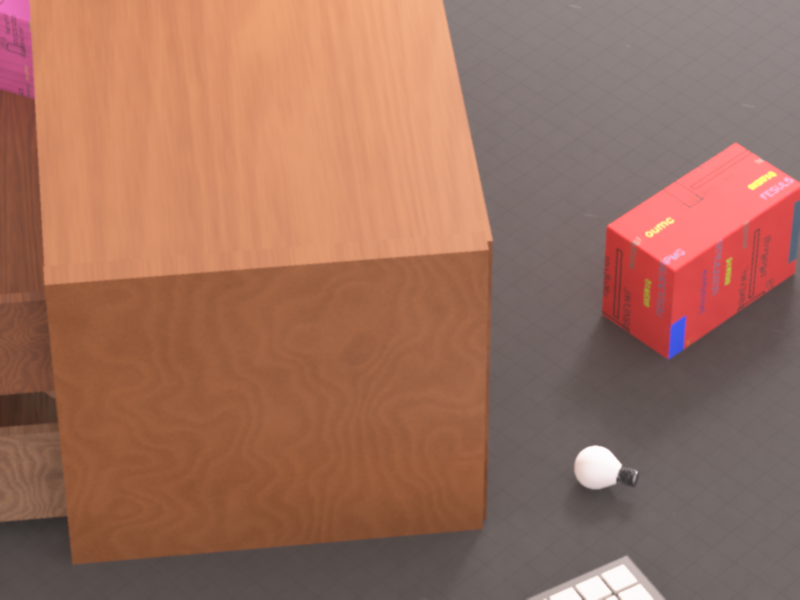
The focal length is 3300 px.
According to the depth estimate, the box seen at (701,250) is 2.18 metres from the camera.
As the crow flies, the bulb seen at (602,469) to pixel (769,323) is 0.20 metres.
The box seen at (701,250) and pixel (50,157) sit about 0.45 metres from each other.
